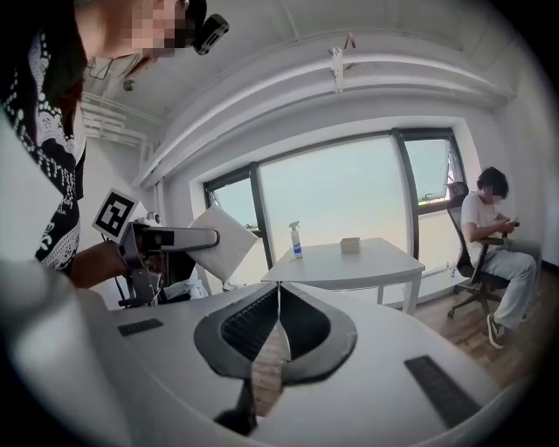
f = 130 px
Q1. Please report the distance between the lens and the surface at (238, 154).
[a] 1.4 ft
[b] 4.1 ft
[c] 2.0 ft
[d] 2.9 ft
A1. b

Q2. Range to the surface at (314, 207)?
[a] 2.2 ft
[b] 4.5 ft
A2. b

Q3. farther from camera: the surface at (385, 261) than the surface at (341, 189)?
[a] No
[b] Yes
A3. a

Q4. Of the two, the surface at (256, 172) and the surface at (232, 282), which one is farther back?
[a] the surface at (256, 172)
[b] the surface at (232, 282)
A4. b

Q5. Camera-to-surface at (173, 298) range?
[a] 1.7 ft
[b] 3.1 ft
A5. b

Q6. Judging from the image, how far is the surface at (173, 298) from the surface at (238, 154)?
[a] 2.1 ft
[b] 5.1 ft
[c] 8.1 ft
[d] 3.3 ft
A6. b

